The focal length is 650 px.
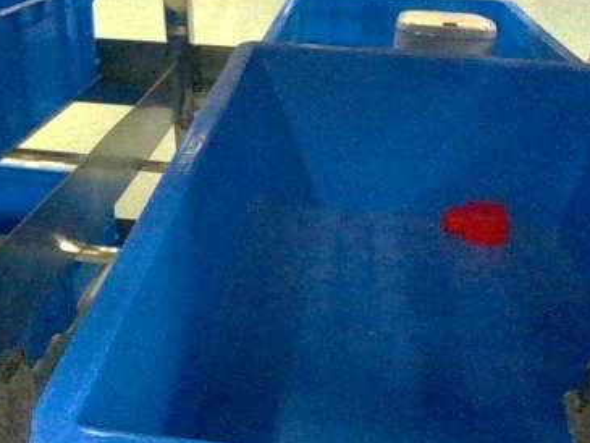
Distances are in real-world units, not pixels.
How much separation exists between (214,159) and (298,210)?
25.8 centimetres

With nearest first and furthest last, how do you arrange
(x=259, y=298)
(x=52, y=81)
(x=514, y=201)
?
(x=259, y=298) < (x=514, y=201) < (x=52, y=81)

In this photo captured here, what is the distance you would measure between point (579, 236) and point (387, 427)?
0.298 meters

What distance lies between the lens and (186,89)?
1050 millimetres

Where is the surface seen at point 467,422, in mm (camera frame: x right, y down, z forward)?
(122, 143, 467)

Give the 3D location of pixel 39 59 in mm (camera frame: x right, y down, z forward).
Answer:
(-351, -224, 861)

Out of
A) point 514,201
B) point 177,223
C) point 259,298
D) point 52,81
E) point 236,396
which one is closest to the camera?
point 177,223

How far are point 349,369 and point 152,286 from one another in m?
0.241

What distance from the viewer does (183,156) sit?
15.65 inches

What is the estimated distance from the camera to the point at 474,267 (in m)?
0.621

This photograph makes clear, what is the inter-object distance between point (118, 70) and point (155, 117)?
0.672 feet

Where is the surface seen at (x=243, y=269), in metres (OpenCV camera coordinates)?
(-0.049, 0.044, 0.594)

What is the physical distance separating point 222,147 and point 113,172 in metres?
0.338

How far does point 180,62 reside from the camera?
102.5cm

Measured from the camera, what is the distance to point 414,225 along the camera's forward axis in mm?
673

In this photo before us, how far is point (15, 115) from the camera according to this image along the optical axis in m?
0.803

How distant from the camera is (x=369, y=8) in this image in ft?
3.302

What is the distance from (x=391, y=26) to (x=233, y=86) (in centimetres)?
56.3

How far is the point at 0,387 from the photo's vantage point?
3.23 inches

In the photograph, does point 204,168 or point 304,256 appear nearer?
point 204,168

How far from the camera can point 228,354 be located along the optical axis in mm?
505

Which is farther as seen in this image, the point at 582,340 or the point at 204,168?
the point at 582,340
